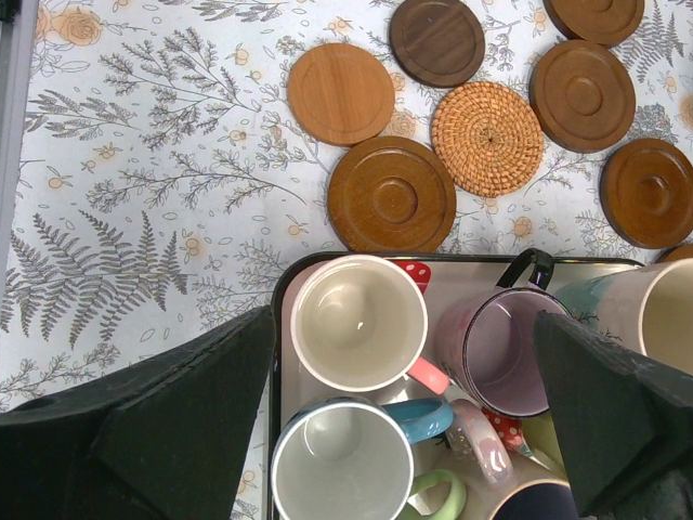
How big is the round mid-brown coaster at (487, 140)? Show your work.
Actual size ≈ 10.6 cm
Edge pixels: (458, 87), (518, 187)
Apparent size = √((518 - 458)² + (187 - 87)²) = 117 px
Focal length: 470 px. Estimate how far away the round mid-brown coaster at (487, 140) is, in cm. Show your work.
Distance from the camera = focal length · actual size / apparent size = 470 · 10.6 / 117 = 42.6 cm
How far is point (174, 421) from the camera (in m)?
0.09
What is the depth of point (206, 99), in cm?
37.5
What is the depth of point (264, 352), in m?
0.14
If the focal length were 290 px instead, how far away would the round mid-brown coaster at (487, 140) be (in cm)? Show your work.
Distance from the camera = focal length · actual size / apparent size = 290 · 10.6 / 117 = 26.3 cm
